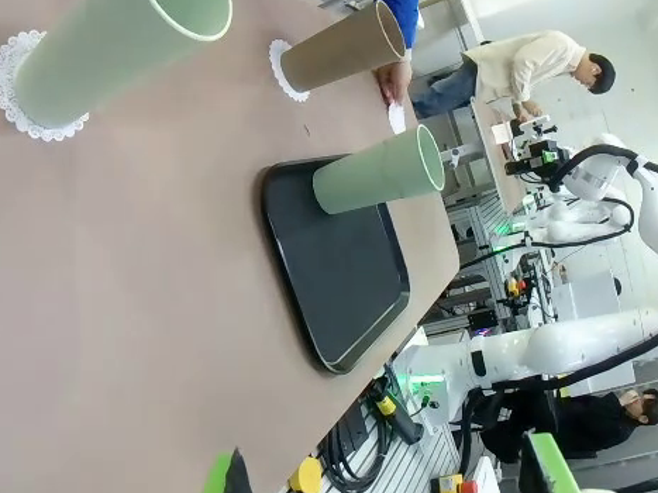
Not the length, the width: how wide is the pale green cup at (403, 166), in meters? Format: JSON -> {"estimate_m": 0.07}
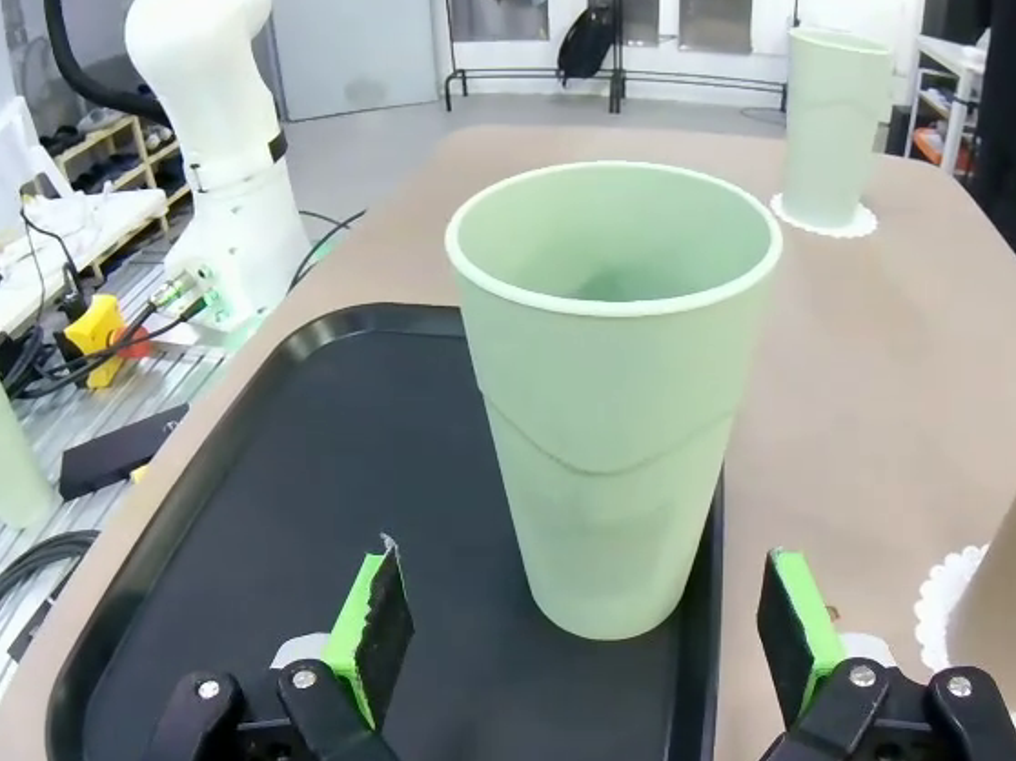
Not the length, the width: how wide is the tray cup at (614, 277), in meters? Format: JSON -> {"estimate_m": 0.07}
